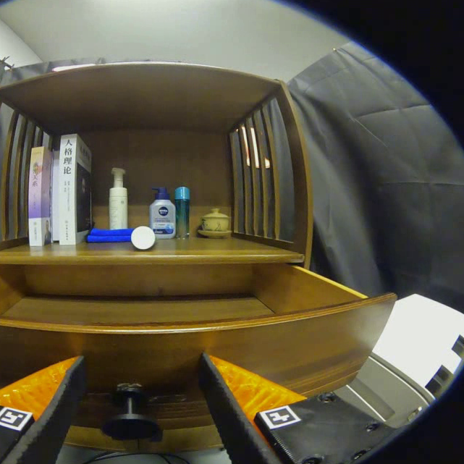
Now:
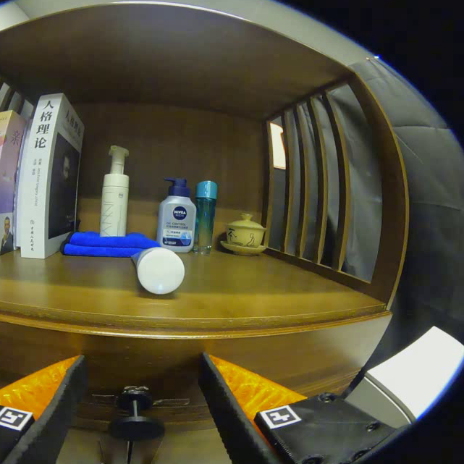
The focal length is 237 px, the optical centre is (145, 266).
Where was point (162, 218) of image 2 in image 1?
[151, 215]
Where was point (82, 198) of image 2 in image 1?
[95, 206]
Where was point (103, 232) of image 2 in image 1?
[111, 227]
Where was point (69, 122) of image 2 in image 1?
[82, 153]
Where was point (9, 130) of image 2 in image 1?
[44, 161]
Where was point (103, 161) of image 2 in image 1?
[107, 178]
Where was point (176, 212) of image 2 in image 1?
[161, 211]
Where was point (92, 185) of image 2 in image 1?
[101, 196]
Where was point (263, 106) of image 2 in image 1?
[225, 122]
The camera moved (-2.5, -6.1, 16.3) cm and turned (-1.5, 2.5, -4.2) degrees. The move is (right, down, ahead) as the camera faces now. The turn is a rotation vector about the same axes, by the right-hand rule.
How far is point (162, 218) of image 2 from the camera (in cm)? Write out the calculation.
Match in image 1: (151, 215)
Lens distortion: too large to triangulate
Depth by eye ≈ 36.6 cm
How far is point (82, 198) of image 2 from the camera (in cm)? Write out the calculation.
Match in image 1: (95, 206)
Lens distortion: too large to triangulate
Depth by eye ≈ 44.9 cm
